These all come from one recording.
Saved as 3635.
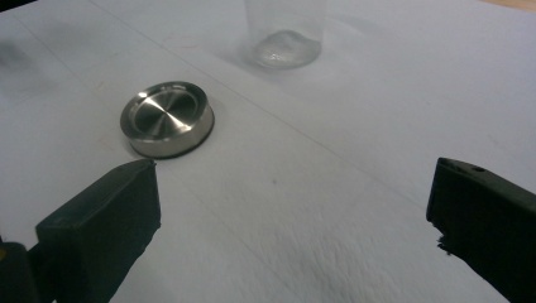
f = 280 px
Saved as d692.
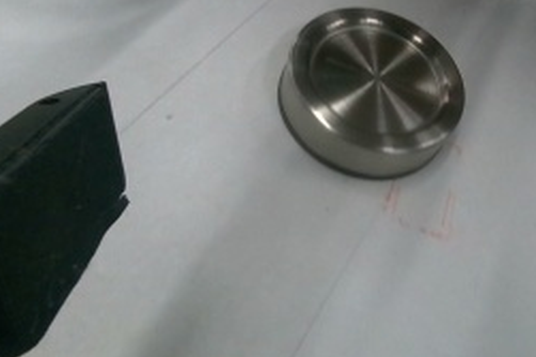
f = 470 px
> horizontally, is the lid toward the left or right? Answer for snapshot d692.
right
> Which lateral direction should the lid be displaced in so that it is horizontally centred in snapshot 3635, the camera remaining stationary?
right
